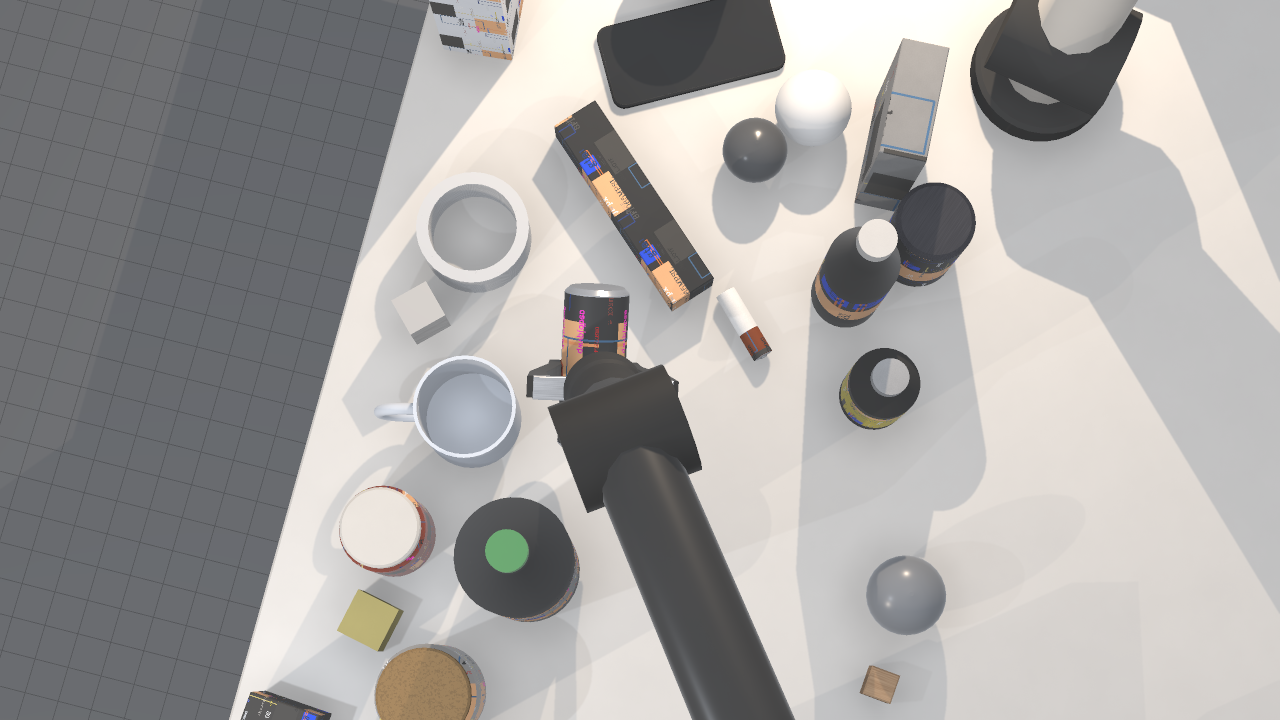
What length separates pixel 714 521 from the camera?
1697mm

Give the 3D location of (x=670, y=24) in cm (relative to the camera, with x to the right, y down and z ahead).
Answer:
(2.7, -29.9, 175.5)

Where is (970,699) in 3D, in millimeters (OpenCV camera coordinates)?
(281, 289, 1675)

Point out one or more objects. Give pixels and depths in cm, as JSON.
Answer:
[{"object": "can", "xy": [931, 231], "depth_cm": 161.2}, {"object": "jar", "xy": [387, 531], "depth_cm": 158.2}]

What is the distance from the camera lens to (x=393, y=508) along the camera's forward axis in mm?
1585

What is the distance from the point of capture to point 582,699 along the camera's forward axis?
5.490 feet

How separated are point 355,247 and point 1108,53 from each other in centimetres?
121.3

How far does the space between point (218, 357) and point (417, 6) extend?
1.743 feet

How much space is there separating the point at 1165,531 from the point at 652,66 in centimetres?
60.4

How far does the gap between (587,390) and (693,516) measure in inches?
6.34

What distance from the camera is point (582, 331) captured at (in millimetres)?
1584

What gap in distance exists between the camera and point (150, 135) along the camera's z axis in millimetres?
2576

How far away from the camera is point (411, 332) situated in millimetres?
1666

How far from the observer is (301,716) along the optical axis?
1.601 meters

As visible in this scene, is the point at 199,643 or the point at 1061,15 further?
the point at 199,643

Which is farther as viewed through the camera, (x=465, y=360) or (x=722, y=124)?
(x=722, y=124)

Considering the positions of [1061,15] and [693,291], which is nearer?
[1061,15]

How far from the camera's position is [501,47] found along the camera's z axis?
5.654 ft
